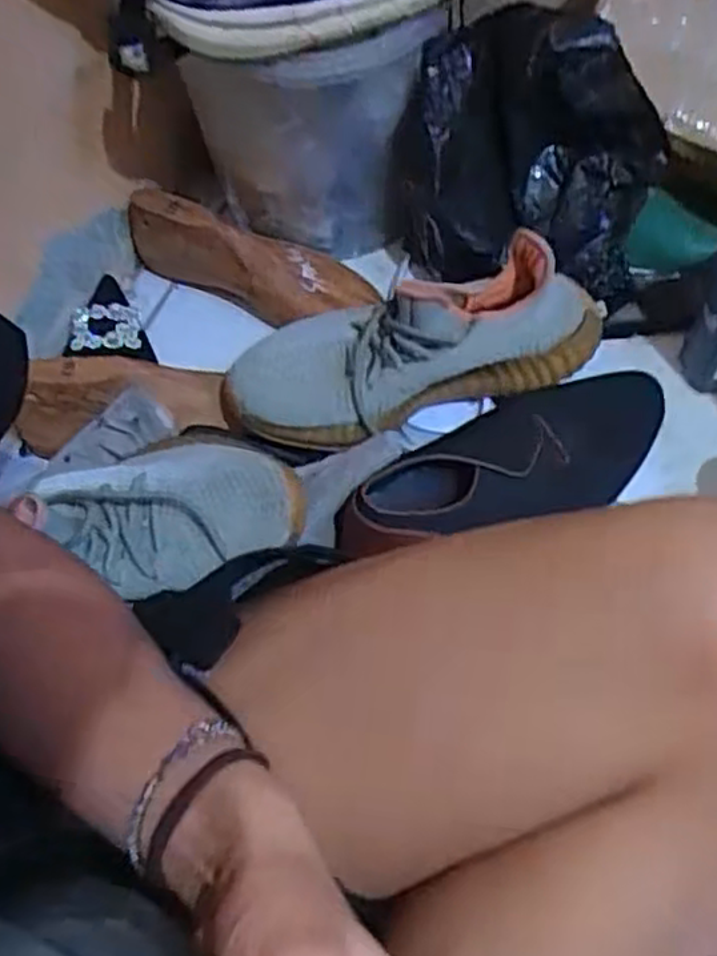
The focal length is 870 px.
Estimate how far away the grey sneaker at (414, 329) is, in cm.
67.5
